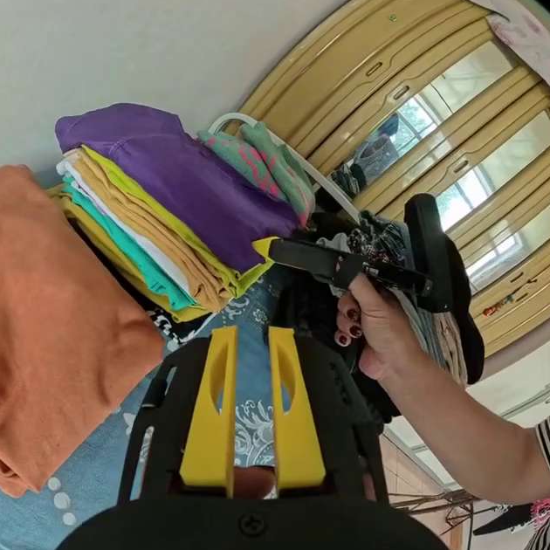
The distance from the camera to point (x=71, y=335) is 177 mm.
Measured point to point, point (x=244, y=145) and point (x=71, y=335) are 587 mm apart.
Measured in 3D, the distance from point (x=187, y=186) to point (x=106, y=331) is 210 mm.
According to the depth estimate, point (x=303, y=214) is 635 mm from the camera.
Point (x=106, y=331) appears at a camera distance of 211 mm.
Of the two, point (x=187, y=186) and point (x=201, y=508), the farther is point (x=187, y=186).
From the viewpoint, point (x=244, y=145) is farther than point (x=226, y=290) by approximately 309 mm.
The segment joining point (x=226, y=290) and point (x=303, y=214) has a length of 405 mm.
